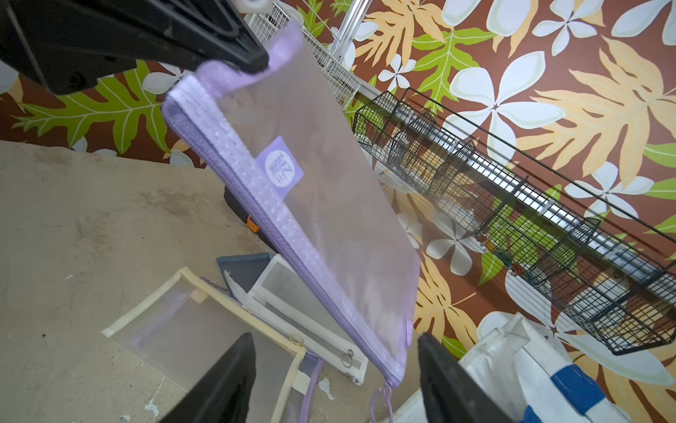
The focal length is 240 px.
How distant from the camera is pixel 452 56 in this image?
0.561 m

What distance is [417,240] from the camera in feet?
2.022

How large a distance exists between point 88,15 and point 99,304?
326mm

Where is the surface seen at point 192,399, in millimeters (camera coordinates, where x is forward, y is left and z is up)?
(63, 38, -47)

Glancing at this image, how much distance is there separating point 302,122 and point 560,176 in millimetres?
524

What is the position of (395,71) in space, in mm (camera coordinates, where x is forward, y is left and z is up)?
(639, -161, 350)

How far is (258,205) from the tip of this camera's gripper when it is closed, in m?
0.061

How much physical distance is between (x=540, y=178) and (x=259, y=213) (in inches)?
22.91

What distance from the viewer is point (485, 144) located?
524mm

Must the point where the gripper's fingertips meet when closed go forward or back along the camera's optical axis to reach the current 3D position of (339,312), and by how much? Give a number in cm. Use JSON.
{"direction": "forward", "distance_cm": 3.1}

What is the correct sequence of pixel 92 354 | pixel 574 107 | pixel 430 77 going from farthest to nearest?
pixel 430 77 > pixel 574 107 > pixel 92 354

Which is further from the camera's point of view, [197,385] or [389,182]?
[389,182]

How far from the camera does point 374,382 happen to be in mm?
411

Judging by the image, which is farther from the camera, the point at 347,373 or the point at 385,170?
the point at 385,170

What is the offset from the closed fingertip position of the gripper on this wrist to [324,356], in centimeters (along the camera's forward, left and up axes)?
(26.8, 1.8, -15.8)

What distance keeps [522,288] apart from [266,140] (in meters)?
0.603

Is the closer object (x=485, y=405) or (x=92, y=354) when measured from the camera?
(x=485, y=405)

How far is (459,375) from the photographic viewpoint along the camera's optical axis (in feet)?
0.233

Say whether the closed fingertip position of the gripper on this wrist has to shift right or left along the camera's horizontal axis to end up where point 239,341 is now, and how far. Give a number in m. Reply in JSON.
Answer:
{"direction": "left", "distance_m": 0.036}

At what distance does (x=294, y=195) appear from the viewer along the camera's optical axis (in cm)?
11.2

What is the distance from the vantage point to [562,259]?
45.9 centimetres

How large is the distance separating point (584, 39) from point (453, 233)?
407 millimetres

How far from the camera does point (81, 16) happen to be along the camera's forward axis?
0.078 m

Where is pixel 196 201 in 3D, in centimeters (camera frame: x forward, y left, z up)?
(51.5, 30.5, 2.0)

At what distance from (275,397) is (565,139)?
0.642 m

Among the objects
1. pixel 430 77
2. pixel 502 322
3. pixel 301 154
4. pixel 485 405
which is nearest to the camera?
pixel 485 405

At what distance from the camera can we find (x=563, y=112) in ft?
1.484
